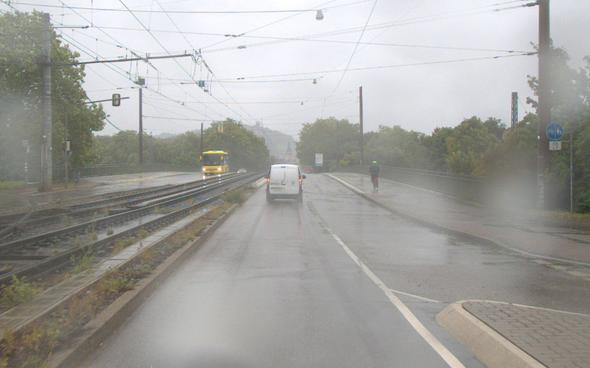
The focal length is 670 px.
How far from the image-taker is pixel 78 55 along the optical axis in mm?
57972

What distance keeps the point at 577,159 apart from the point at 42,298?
22681 millimetres

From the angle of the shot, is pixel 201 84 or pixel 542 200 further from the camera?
pixel 201 84

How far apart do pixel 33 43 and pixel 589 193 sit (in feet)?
160

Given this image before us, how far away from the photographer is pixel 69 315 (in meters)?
6.37

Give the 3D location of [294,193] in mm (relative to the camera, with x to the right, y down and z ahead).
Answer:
(-17, 406, 31029)

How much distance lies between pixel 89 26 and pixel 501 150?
55.1ft

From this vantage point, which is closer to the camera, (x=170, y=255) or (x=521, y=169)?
(x=170, y=255)

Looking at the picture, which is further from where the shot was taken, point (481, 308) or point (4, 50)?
point (4, 50)

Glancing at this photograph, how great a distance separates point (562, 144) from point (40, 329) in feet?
78.0

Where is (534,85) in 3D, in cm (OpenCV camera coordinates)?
(1027, -402, 2889)

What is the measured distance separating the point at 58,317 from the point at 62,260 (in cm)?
479

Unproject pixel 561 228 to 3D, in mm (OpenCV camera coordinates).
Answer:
(7044, 1123, 17851)

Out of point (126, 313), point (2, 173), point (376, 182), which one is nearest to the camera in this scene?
point (126, 313)

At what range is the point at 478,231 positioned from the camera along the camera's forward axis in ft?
53.6

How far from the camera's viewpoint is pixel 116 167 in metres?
77.8

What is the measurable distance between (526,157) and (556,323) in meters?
21.8

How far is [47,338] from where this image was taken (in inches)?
209

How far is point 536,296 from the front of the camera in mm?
8572

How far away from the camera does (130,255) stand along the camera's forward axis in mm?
10178

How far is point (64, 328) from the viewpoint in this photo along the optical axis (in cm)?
574

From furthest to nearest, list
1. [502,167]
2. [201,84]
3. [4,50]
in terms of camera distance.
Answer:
1. [4,50]
2. [201,84]
3. [502,167]

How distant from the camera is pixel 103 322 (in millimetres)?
6297
